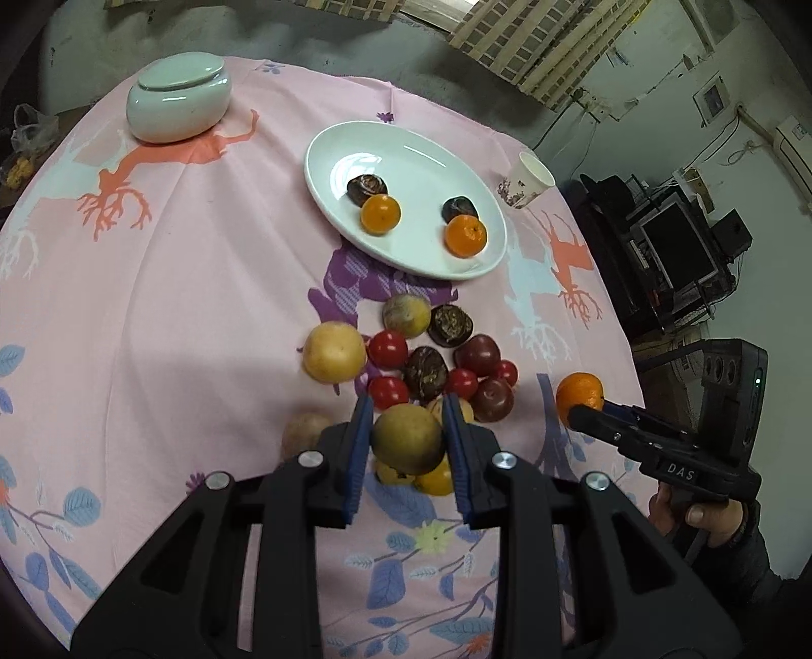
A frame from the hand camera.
- measured distance the yellow-brown round fruit located at (407, 439) to the tablecloth located at (203, 315): 18.6 centimeters
- width of the pale yellow fruit located at (334, 351) in scene: 4.7 centimeters
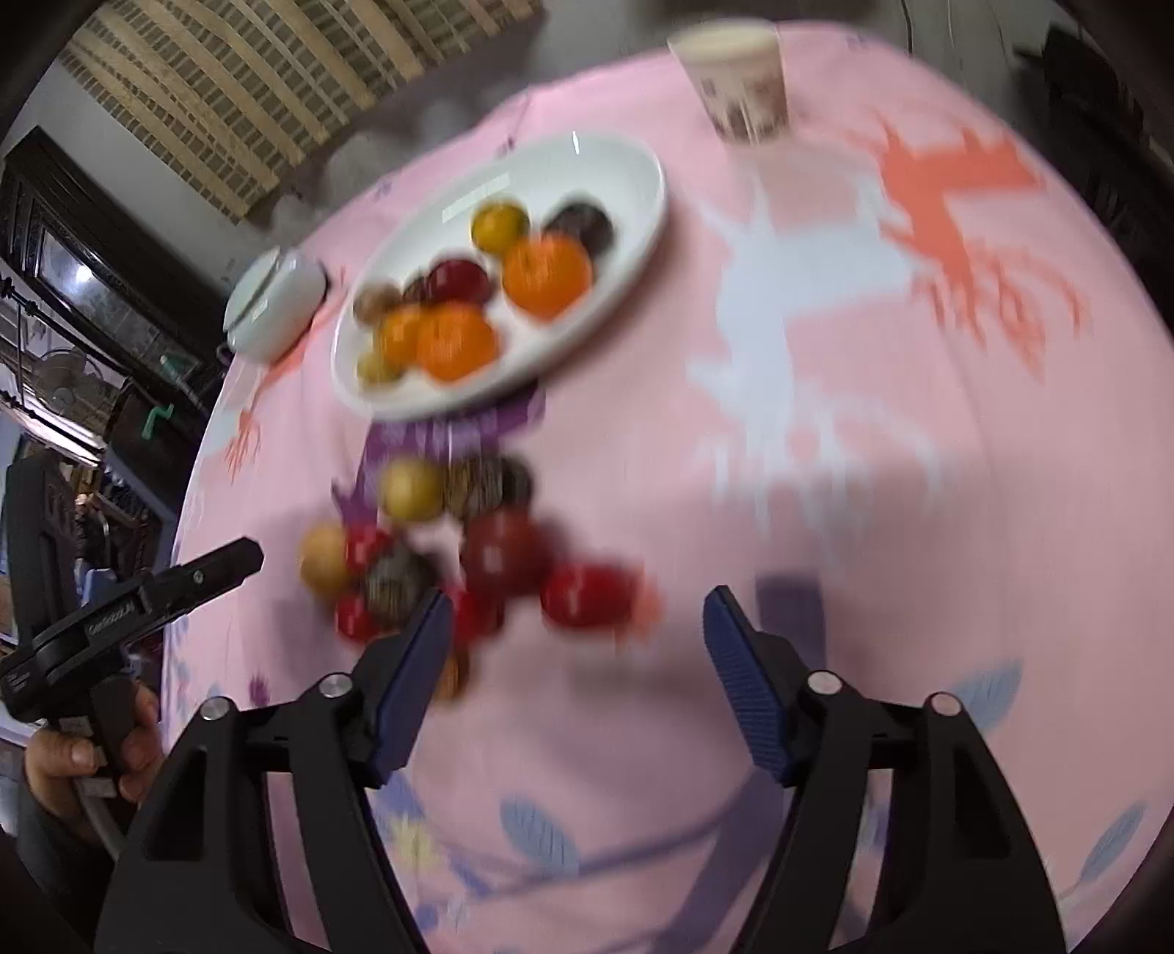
- width of the red fruit located at (587, 594) in scene: 2.5 centimeters
